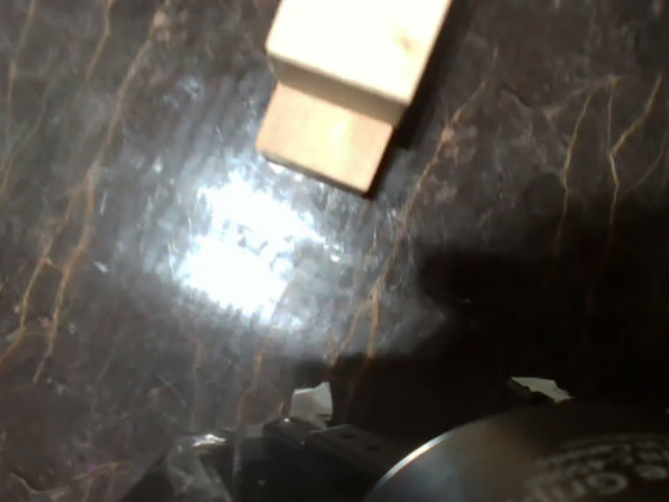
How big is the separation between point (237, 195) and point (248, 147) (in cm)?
2.4

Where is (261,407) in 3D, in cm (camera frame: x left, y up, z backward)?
(3.5, -7.5, -30.1)

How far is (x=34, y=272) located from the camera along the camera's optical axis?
0.300m

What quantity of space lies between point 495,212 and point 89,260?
19.4cm

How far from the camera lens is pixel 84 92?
0.980 feet

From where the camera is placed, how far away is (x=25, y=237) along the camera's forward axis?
0.299 metres

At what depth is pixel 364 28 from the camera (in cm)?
20.3

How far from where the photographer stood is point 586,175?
0.300 metres

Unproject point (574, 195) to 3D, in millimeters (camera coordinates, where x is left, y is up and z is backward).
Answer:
(-112, 26, -300)

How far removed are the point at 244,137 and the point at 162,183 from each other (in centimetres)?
4.5

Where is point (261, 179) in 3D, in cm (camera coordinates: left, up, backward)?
(3.5, 3.4, -30.0)

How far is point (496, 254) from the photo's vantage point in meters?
0.300

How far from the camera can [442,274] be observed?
0.986 ft

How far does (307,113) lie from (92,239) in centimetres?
12.6

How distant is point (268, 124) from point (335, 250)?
0.247 feet

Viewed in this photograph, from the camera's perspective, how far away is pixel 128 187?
11.79 inches

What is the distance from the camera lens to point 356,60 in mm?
204

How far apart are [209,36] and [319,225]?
0.103 metres
